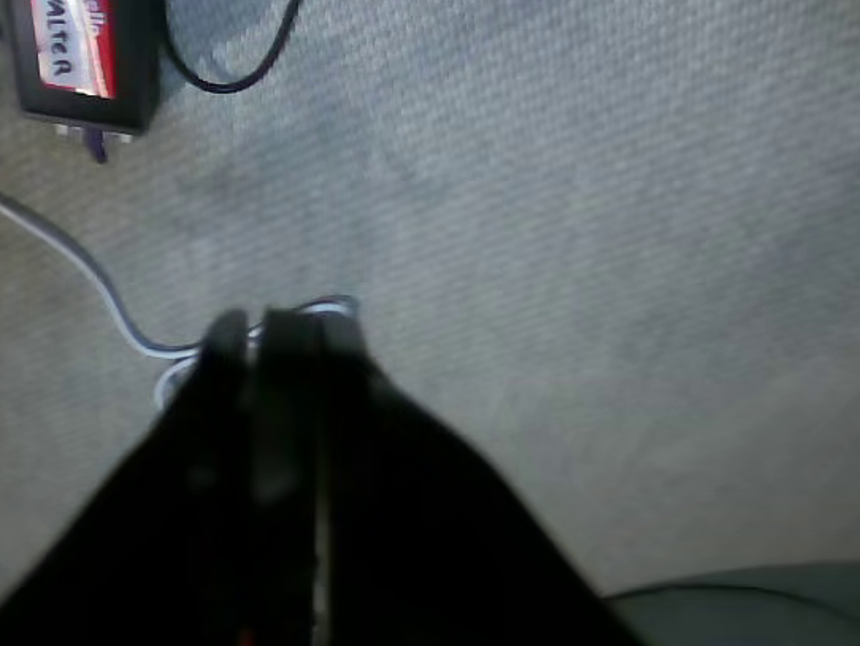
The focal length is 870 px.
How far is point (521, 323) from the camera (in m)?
0.81
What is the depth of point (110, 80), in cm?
58.4
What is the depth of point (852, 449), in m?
0.89
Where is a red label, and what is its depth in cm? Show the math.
Position in the image: (78, 35)
Opposite edges: (35, 39), (113, 29)
Size in the image = √((113 − 35)² + (39 − 29)²) = 79 px
Physical size ≈ 5.4 cm
Distance from the camera = focal length × physical size / size in the image = 870 × 5.4 / 79 = 59.5 cm
